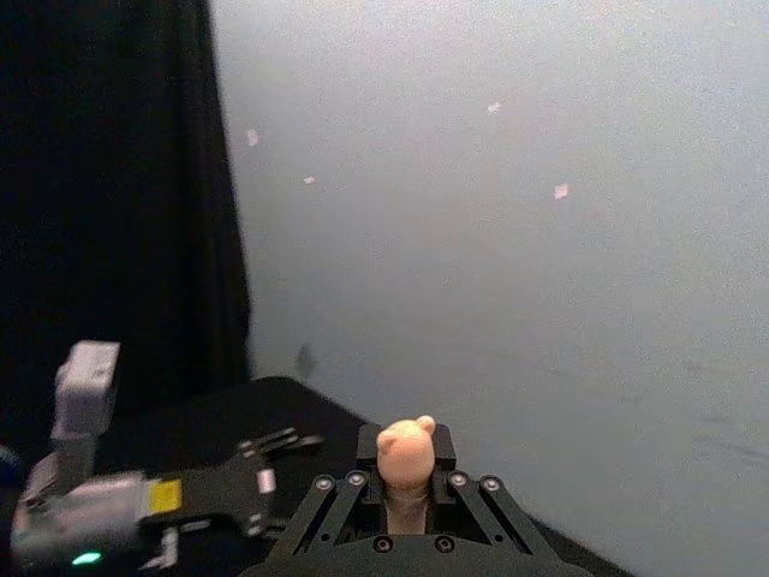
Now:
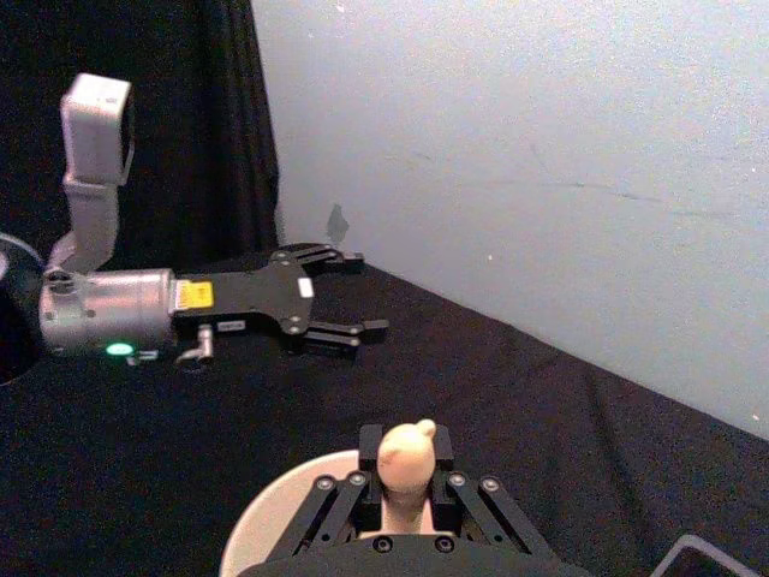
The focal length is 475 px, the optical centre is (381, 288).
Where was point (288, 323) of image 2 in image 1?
[247, 525]
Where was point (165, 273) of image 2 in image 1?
[137, 477]
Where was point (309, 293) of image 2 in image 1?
[270, 487]
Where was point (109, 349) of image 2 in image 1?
[78, 559]
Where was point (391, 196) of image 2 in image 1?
[354, 344]
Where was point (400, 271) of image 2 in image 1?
[365, 413]
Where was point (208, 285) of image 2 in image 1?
[176, 484]
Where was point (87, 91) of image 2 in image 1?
[81, 365]
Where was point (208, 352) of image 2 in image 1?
[171, 560]
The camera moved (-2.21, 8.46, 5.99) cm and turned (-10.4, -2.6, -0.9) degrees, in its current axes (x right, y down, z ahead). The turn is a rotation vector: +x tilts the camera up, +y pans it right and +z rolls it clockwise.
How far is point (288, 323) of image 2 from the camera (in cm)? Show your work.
Match in image 1: (247, 525)
Lens distortion: small
Without the rotation = (247, 525) rotated by (10.4, 2.6, 0.9) degrees = (276, 422)
Shift in y = 422 − 323 = 99 px
Pixels from centre = 422 − 288 = 134 px
Depth = (focal length × move down − pixels from centre × move ahead) / shift = (475 × 8.46 − 134 × 5.99) / 99 = (4018.5 − 802.66) / 99 = 3215.84 / 99 = 32.5 cm
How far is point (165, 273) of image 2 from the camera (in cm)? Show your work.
Match in image 1: (137, 477)
Lens distortion: small
Without the rotation = (137, 477) rotated by (10.4, 2.6, 0.9) degrees = (173, 377)
Shift in y = 377 − 273 = 104 px
Pixels from centre = 377 − 288 = 89 px
Depth = (focal length × move down − pixels from centre × move ahead) / shift = (475 × 8.46 − 89 × 5.99) / 104 = (4018.5 − 533.11) / 104 = 3485.39 / 104 = 33.5 cm
